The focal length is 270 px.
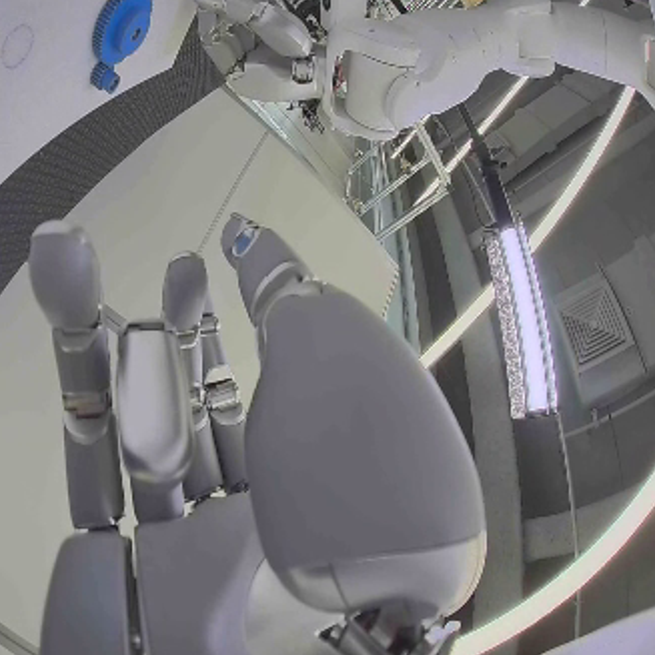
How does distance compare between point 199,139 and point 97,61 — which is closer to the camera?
point 97,61

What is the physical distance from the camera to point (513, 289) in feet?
1.97

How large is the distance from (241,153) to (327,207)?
1.730ft

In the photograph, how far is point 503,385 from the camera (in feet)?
6.88

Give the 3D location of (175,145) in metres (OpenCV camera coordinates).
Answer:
(-0.680, -0.697, 1.019)

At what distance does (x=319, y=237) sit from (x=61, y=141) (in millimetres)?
1387

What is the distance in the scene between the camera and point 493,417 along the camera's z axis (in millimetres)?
2087

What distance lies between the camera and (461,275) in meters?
2.38

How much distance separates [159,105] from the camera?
1.023 ft

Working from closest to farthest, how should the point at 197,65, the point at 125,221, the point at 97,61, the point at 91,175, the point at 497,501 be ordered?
the point at 97,61
the point at 91,175
the point at 197,65
the point at 125,221
the point at 497,501

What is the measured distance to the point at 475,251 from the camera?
2349 mm

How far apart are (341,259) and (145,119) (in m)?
1.33

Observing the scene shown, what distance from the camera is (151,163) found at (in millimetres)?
954

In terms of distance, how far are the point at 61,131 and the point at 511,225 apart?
85.4 cm

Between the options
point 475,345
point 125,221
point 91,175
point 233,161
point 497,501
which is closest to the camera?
point 91,175

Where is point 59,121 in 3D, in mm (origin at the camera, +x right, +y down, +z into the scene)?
(-207, -139, 121)

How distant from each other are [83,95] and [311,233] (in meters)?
1.36

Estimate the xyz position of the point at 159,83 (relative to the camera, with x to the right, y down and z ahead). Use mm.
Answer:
(-216, -275, 264)

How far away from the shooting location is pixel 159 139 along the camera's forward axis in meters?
0.96

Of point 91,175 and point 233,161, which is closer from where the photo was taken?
point 91,175

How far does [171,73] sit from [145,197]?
3.001 ft

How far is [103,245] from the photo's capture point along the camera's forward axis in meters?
0.84

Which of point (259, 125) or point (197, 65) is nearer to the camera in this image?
point (197, 65)
